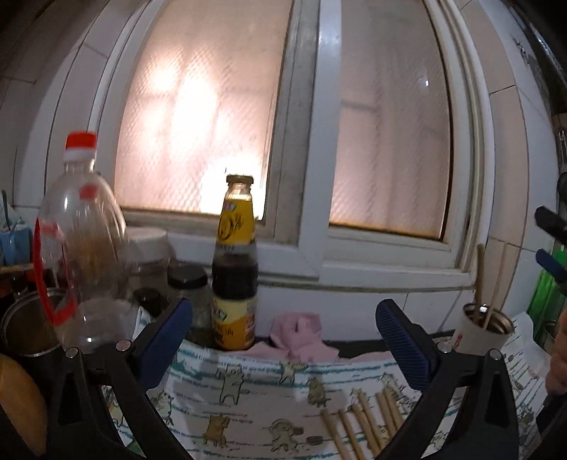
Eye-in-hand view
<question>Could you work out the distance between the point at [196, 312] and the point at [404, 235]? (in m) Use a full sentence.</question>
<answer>Taking depth into account, the point at [196, 312] and the point at [404, 235] are 0.391 m apart.</answer>
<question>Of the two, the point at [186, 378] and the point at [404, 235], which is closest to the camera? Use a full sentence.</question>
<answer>Comparing the point at [186, 378] with the point at [404, 235], the nearer to the camera is the point at [186, 378].</answer>
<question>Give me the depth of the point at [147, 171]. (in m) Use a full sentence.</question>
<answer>The z-distance from the camera to the point at [147, 171] is 0.321 m.</answer>
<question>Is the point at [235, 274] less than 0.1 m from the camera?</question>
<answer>no</answer>
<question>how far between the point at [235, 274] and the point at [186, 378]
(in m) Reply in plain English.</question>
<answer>Straight-line distance, the point at [235, 274] to the point at [186, 378]: 0.136 m.</answer>
